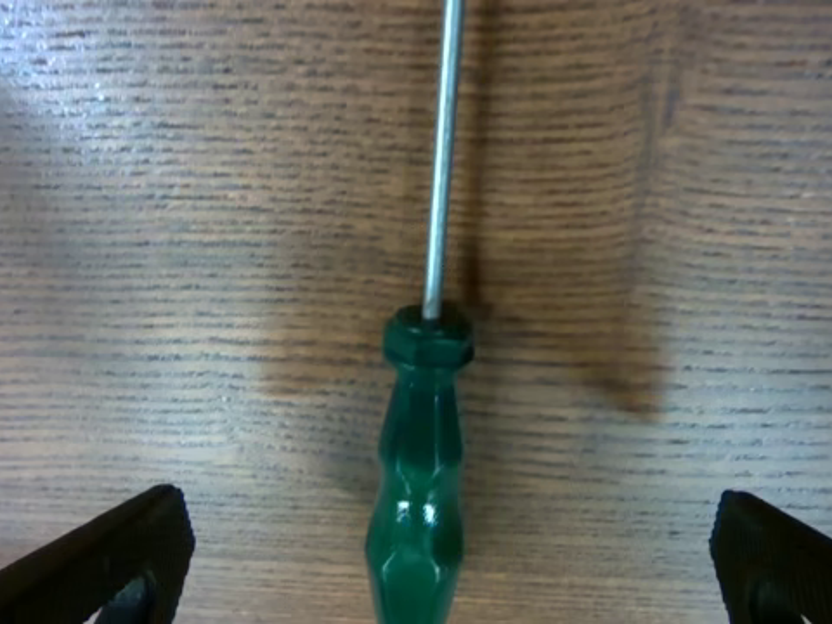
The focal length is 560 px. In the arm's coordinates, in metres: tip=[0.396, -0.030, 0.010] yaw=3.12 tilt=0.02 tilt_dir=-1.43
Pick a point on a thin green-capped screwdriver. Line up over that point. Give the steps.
Thin green-capped screwdriver: pixel (413, 543)
Where the gripper would land: (451, 491)
Gap right in the picture ≈ -0.007 m
Gap up in the picture ≈ -0.010 m
Picture right, in the arm's axes = (cos(yaw), sin(yaw)) = (cos(3.12), sin(3.12)) = (-1.000, 0.022)
Picture up, in the arm's axes = (-sin(yaw), cos(yaw)) = (-0.022, -1.000)
Move = gap right × picture right + gap up × picture up = -0.007 × (-1.000, 0.022) + (-0.010) × (-0.022, -1.000) = (0.007, 0.010) m
Goal = tip + move = (0.396, -0.030) + (0.007, 0.010) = (0.403, -0.020) m
Distance to move = √(0.007² + 0.010²) = 0.012 m
Already lined up (within 0.02 m)? 0.012 < 0.02, so yes
